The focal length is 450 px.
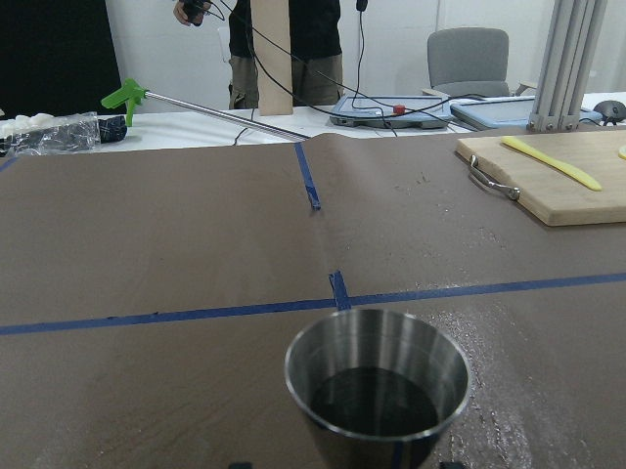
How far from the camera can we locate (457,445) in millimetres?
231

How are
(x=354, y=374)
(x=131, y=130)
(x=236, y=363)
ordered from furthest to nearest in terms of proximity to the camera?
(x=131, y=130), (x=236, y=363), (x=354, y=374)

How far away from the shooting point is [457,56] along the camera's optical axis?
221.5cm

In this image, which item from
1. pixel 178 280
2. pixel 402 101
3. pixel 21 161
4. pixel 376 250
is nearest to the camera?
pixel 178 280

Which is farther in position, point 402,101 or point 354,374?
point 402,101

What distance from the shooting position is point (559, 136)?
0.628 meters

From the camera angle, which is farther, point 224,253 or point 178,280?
point 224,253

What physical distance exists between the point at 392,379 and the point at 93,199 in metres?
0.467

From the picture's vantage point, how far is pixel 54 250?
0.412 m

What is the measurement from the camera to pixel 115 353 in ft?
0.969

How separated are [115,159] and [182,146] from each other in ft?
1.348

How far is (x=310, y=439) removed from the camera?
0.235 metres

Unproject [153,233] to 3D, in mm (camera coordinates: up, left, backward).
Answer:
(4, 154, -438)

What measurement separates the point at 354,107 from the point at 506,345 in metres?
0.981

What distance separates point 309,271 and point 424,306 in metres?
0.097

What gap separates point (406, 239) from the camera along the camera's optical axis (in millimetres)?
415

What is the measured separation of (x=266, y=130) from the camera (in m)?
0.982

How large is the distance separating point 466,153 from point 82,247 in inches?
18.30

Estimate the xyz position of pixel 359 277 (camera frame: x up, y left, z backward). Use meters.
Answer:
(-0.033, -0.037, -0.364)

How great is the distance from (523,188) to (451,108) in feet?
2.606

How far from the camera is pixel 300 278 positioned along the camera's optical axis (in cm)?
36.4

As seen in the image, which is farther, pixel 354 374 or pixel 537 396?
pixel 537 396

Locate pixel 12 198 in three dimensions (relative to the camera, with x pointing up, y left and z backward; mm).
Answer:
(44, 344, -518)
